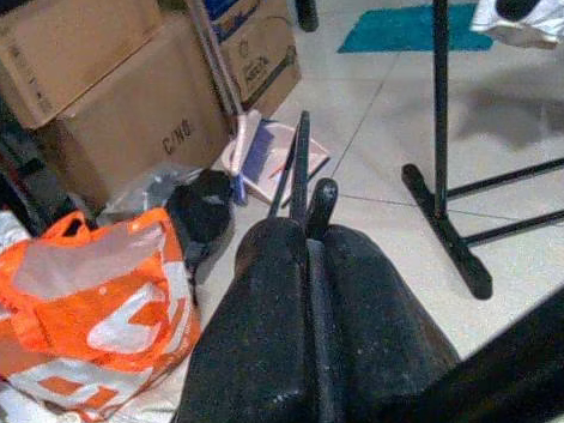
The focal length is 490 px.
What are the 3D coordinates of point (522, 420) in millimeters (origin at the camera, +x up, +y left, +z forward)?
(-27, -31, 63)

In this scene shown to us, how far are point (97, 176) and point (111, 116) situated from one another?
0.134m

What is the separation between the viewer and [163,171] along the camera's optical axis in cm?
114.7

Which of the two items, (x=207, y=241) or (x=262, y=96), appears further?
(x=262, y=96)

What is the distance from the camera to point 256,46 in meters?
1.367

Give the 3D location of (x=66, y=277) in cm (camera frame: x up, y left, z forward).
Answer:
(-10.9, 35.6, 79.9)

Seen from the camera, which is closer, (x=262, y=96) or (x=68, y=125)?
(x=68, y=125)

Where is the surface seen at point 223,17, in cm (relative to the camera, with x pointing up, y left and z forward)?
(50.8, 15.4, 125.7)

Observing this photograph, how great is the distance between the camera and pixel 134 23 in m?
1.120

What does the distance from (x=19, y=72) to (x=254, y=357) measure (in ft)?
3.338

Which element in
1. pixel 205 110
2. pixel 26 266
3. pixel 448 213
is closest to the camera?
pixel 26 266

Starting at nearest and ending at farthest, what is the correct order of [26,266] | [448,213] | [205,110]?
1. [26,266]
2. [448,213]
3. [205,110]

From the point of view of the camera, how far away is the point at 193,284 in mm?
1078

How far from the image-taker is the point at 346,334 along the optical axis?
0.224ft

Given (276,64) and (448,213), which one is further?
(276,64)

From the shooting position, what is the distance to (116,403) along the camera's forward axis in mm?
887

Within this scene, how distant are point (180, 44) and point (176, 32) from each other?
0.093 feet

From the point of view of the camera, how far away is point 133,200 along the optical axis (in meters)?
1.083

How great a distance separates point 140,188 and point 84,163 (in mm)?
134

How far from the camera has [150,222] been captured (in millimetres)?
782

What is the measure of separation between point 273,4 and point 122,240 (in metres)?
0.949

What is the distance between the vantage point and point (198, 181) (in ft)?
3.811

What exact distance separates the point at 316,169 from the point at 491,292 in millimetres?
525
